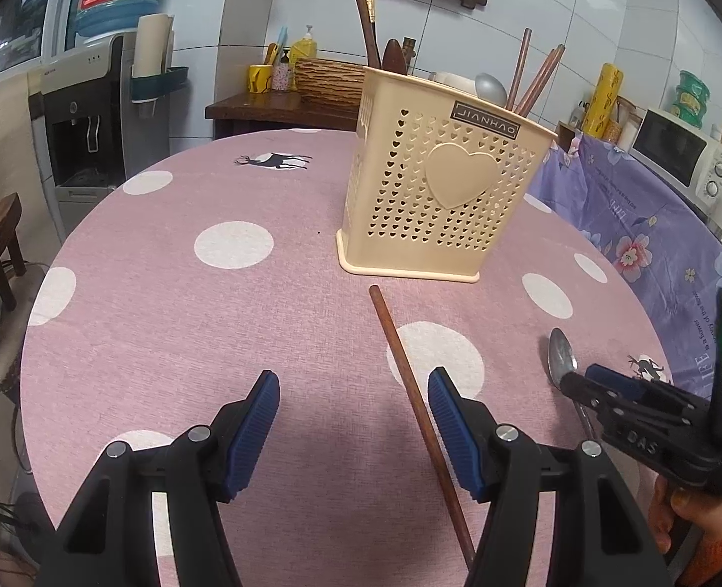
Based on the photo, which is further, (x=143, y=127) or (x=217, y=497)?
(x=143, y=127)

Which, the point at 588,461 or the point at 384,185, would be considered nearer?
the point at 588,461

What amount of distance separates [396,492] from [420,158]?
19.7 cm

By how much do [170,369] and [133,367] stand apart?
0.087 feet

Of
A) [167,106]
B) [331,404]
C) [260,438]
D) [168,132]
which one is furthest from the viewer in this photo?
[168,132]

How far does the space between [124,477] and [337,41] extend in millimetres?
1285

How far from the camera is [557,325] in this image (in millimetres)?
257

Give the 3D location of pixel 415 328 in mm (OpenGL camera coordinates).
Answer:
(39, -25, -218)

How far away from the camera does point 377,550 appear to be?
0.352 feet

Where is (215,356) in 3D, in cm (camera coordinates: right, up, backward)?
(-8.7, -3.8, -16.7)

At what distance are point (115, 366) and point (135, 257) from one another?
10.8 cm

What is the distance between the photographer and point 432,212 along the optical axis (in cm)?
21.4

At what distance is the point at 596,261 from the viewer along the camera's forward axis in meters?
0.41

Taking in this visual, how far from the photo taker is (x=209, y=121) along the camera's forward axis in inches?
28.79

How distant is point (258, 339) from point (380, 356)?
7.8 centimetres

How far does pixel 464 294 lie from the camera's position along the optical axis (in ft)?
0.85

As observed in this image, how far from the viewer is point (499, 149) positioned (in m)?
0.18

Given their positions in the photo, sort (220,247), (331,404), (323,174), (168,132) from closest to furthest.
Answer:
1. (331,404)
2. (220,247)
3. (323,174)
4. (168,132)

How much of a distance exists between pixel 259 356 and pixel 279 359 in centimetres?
1.2

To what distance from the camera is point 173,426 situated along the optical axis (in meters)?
0.13

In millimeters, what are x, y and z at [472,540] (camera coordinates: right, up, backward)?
(60, -131, -114)

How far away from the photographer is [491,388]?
7.52 inches
